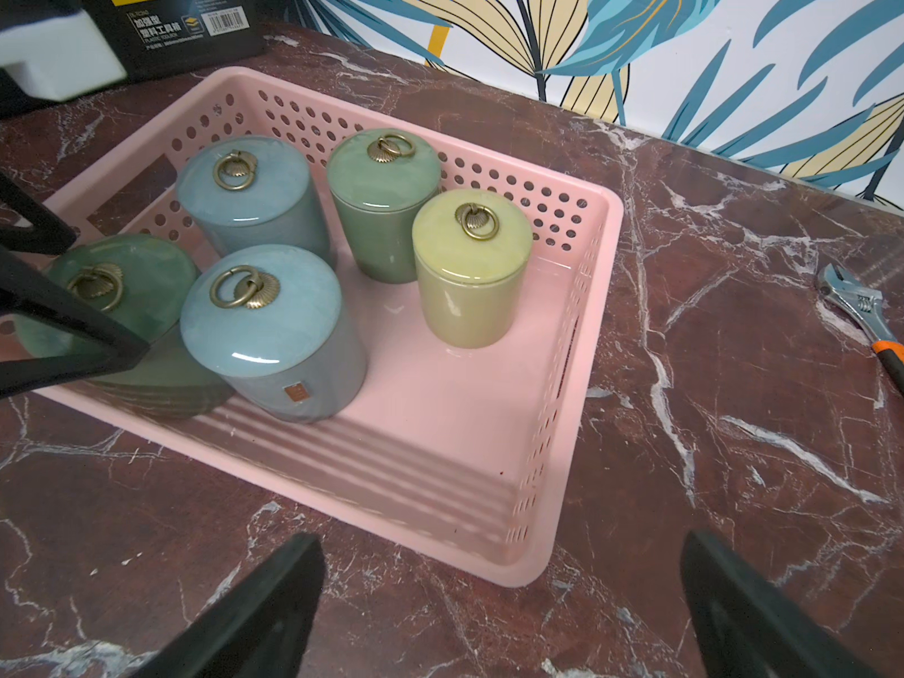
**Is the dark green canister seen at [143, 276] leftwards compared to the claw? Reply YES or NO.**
YES.

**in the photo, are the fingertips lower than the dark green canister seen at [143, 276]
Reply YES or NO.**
YES.

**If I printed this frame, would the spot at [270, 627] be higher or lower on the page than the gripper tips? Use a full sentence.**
The spot at [270, 627] is lower in the frame.

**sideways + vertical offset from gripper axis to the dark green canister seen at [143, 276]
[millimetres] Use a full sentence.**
To line the gripper up with the dark green canister seen at [143, 276] in its own frame, it should move 193 mm left and 23 mm up.

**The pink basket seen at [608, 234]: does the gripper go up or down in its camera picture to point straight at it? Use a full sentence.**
Aiming the end effector at the pink basket seen at [608, 234] requires, in the camera image, a move up.

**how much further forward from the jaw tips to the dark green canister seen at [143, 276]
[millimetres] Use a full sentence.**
The forward distance from the fingertips along the gripper's pointing direction to the dark green canister seen at [143, 276] is 131 mm.

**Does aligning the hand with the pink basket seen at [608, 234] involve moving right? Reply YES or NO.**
YES.

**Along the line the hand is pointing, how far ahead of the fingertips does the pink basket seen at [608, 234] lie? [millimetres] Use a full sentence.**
The approach depth from the fingertips to the pink basket seen at [608, 234] is about 210 mm.

